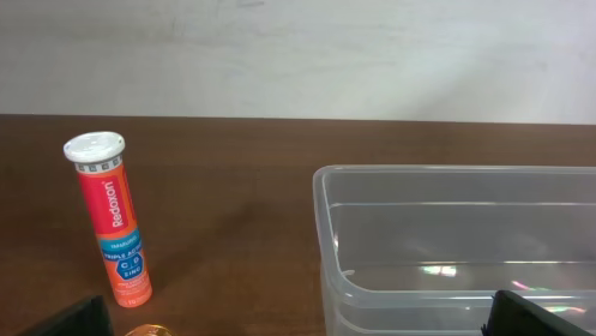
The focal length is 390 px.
Forward distance along the gripper's pointing direction, fingertips to the tube located at (x=115, y=230)? Report lengths in centimetres. Roughly is fine. -> 15 centimeters
does the tool need to go right to center on the tube located at (x=115, y=230) -> no
